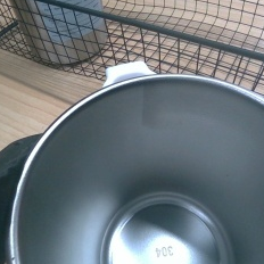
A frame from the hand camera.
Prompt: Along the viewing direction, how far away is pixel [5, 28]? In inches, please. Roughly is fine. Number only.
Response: 12

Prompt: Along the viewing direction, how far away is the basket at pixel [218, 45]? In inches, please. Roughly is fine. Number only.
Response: 5

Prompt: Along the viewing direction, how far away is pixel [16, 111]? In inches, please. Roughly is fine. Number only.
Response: 9

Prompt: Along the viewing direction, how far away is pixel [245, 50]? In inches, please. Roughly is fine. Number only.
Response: 5

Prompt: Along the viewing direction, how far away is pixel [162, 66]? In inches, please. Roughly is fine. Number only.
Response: 10

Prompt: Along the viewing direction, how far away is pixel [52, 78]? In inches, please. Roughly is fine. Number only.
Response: 10

